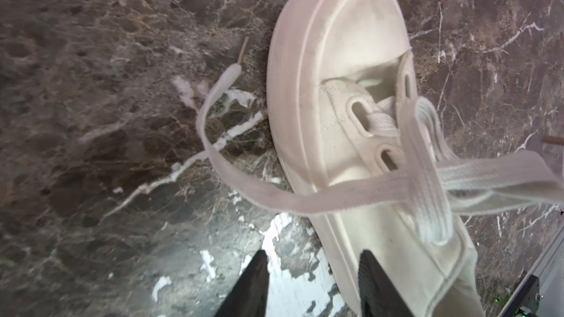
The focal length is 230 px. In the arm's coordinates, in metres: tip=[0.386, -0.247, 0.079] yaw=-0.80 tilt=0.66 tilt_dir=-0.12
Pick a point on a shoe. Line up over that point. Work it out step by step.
Shoe: at (384, 188)
Going straight down, the gripper lands at: (255, 206)
Error right in the picture ≈ 0.045 m
Error up in the picture ≈ 0.020 m
Picture right, in the arm's axes = (cos(yaw), sin(yaw)) = (cos(-0.80), sin(-0.80)) = (0.697, -0.717)
Picture up, in the arm's axes = (-sin(yaw), cos(yaw)) = (0.717, 0.697)
Move = error right × picture right + error up × picture up = 0.045 × (0.697, -0.717) + 0.020 × (0.717, 0.697) = (0.046, -0.018) m
Target = tip + move = (0.386, -0.247) + (0.046, -0.018) = (0.432, -0.265) m
Length of the move = √(0.046² + (-0.018)²) = 0.049 m
Lined up to begin with (within 0.02 m)? 0.049 ≥ 0.02, so no
